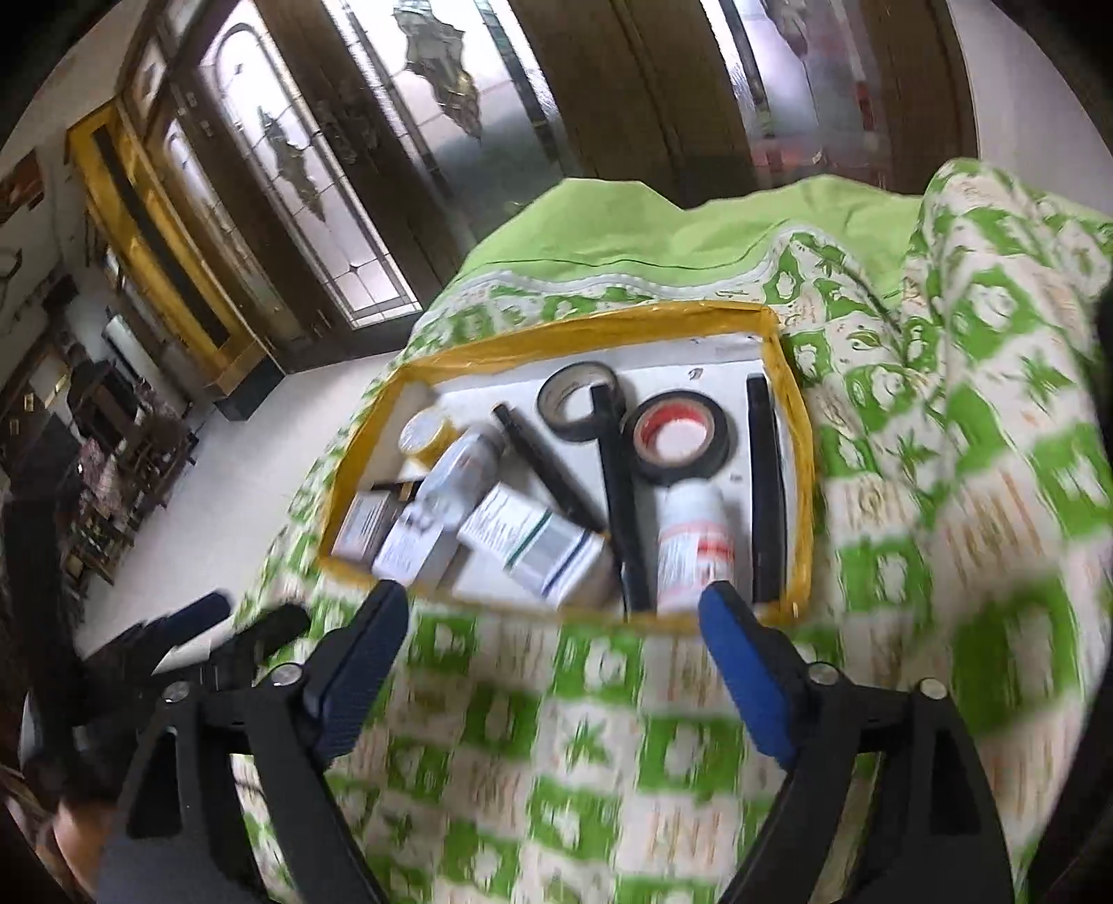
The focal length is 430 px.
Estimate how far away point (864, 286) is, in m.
0.22
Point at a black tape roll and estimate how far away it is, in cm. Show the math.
Position in the image: (662, 409)
Opposite edges: (631, 445), (728, 427)
Apparent size = sqrt((728 - 631)^2 + (445 - 427)^2) = 99 px
Physical size: about 5.6 cm
Distance from the camera = focal length * physical size / apparent size = 430 * 5.6 / 99 = 24.3 cm
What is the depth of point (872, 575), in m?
0.15
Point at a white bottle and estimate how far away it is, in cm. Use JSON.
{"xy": [465, 472], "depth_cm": 23.9}
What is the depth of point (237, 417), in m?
2.21
